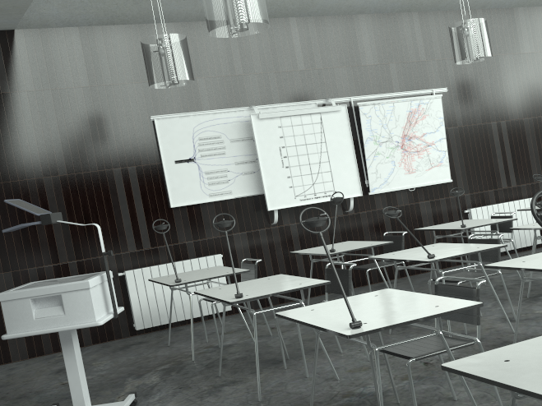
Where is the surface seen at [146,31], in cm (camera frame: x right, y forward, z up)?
(-133, 792, 184)

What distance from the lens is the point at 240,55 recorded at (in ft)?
27.1

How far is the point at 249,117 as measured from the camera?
26.9 ft

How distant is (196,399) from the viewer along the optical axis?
487 centimetres

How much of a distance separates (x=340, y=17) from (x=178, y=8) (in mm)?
2071

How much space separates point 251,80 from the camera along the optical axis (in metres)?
8.30

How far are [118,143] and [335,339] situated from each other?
11.4 feet

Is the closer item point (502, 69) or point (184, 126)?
point (184, 126)

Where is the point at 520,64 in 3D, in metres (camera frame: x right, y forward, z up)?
(3.36, 9.68, 1.87)

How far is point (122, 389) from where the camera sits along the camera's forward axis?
5.47 meters

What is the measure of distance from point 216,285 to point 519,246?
412cm

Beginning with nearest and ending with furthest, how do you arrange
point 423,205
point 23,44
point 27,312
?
point 27,312 → point 23,44 → point 423,205

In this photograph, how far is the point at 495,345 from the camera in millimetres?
5003

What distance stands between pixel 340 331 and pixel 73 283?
1983mm

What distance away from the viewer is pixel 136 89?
25.7 ft

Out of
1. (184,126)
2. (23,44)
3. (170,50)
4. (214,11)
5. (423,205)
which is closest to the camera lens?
(214,11)

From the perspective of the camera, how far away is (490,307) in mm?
6286

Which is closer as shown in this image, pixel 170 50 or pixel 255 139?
pixel 170 50

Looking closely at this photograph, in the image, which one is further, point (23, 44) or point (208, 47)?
point (208, 47)

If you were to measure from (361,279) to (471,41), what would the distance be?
125 inches

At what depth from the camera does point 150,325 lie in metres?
7.68

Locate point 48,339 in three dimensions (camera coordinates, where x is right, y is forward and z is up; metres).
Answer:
(-2.22, 7.41, -1.37)

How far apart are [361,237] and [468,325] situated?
3.01 metres
